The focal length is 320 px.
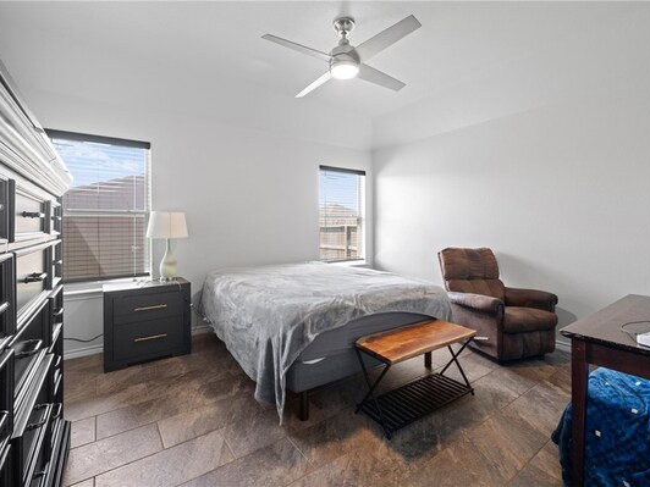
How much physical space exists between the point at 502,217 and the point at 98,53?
4395 mm

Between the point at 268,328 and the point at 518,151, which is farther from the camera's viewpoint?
the point at 518,151

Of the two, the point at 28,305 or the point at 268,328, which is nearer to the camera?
the point at 28,305

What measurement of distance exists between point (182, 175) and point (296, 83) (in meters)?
1.68

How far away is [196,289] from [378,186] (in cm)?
311

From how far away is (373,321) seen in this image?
226cm

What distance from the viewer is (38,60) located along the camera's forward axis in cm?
273

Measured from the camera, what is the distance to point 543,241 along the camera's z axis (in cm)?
331

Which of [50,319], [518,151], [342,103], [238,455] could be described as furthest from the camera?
[342,103]

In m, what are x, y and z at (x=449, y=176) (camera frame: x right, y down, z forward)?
(1.58, -0.85, 4.09)

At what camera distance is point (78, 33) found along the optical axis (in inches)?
108

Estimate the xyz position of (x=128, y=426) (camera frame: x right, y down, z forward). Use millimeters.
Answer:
(-1211, 1132, 1976)

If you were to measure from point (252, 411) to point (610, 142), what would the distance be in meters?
3.72

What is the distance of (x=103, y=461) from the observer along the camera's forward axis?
1.68 m

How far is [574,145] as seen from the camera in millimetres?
3068

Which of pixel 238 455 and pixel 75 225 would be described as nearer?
pixel 238 455

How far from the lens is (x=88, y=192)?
309 cm

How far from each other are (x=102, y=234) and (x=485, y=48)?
162 inches

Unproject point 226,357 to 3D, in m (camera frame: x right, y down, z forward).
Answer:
(-0.93, 1.08, 3.03)

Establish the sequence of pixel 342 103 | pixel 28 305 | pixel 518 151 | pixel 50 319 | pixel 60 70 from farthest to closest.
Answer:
pixel 342 103 > pixel 518 151 > pixel 60 70 > pixel 50 319 > pixel 28 305

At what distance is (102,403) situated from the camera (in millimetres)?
2228

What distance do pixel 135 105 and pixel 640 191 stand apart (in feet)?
15.4

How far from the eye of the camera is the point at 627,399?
4.65 ft
